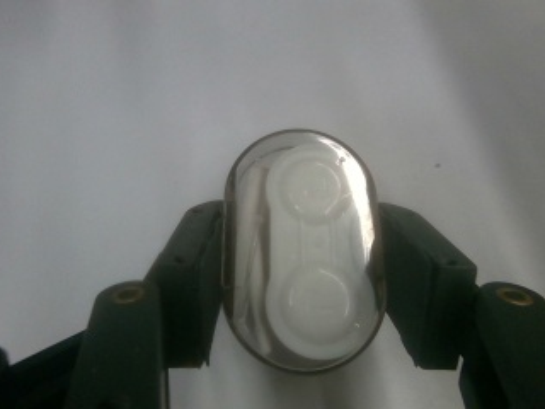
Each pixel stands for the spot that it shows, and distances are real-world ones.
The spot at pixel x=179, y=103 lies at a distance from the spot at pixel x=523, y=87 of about fourteen centimetres.
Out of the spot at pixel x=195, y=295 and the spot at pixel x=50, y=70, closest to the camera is the spot at pixel x=195, y=295.
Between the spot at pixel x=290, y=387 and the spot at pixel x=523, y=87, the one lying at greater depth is the spot at pixel x=523, y=87.
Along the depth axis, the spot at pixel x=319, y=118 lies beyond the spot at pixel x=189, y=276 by eight centimetres.
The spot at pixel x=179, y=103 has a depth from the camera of fifteen centimetres.
